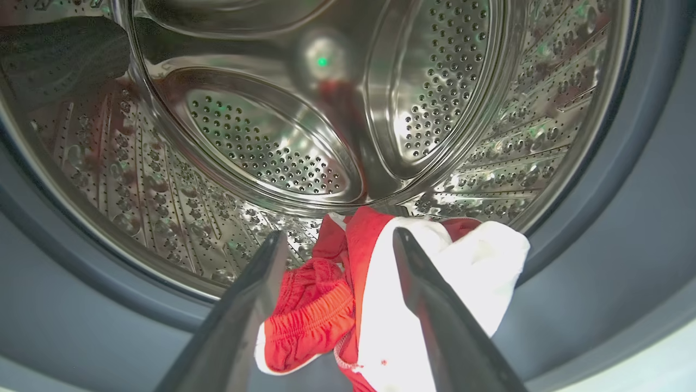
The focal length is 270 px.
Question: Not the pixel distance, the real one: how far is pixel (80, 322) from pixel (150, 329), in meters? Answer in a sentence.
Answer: Pixel (150, 329) lies at a distance from pixel (80, 322) of about 0.040 m.

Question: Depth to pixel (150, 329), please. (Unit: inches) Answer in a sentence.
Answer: Measured from the camera, pixel (150, 329) is 7.0 in away.

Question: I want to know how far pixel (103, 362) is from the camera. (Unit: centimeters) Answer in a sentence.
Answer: Looking through the camera, pixel (103, 362) is about 15.2 cm away.

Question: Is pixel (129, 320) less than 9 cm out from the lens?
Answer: Nope

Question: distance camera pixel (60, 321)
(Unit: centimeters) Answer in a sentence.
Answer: Along the camera's viewing axis, pixel (60, 321) is 14.9 cm out.

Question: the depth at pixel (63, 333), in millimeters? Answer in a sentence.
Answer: The distance between the lens and pixel (63, 333) is 147 mm.

